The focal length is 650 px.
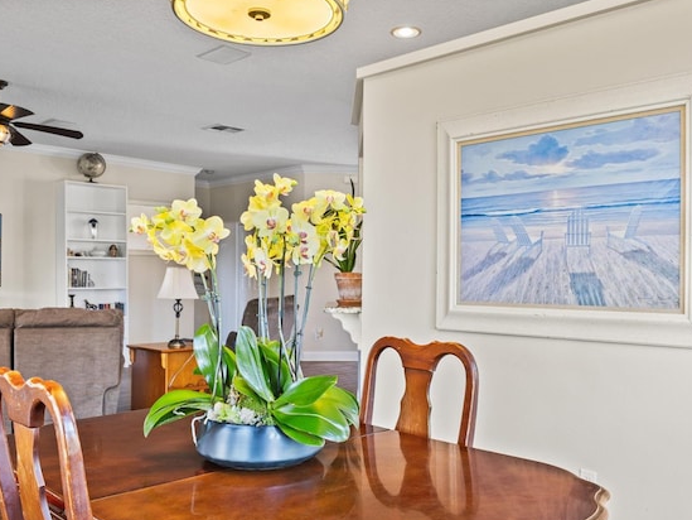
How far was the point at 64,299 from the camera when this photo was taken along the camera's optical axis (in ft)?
23.1

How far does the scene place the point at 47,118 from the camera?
18.8ft

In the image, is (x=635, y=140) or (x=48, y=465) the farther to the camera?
(x=635, y=140)

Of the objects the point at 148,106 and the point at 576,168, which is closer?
the point at 576,168

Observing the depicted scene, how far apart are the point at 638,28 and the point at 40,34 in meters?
3.07

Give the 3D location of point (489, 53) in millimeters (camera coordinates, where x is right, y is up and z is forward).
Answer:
(724, 1038, 3261)

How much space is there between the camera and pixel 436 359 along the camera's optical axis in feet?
6.44

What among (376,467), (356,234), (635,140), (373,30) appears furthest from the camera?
(356,234)

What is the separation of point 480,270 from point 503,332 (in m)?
0.33

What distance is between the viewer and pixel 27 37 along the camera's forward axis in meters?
3.69

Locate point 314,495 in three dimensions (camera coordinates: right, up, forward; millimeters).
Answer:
(-64, -481, 1336)

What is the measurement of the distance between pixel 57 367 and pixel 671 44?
3.99 meters

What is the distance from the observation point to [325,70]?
13.4 ft

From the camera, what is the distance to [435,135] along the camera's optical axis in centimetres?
345

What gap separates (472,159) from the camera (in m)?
3.28

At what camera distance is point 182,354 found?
16.5 ft

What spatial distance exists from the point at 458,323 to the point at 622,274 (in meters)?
0.87

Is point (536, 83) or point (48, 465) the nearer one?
point (48, 465)

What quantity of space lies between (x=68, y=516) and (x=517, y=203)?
2.47 m

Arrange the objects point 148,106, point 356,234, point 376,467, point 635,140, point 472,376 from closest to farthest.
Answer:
point 376,467, point 472,376, point 635,140, point 356,234, point 148,106

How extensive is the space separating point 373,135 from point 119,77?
6.21 ft

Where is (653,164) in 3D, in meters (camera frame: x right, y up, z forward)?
(1.28, 0.40, 2.67)

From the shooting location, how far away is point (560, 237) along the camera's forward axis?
2.96 m
